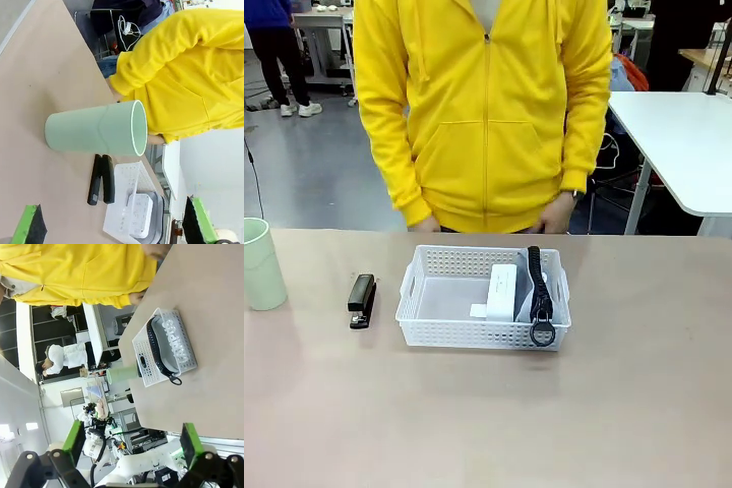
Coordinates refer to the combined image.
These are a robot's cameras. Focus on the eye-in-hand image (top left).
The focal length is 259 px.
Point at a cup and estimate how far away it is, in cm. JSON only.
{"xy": [94, 130], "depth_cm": 39.3}
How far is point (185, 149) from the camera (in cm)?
303.7
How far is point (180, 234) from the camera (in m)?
2.224
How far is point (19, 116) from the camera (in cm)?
38.7
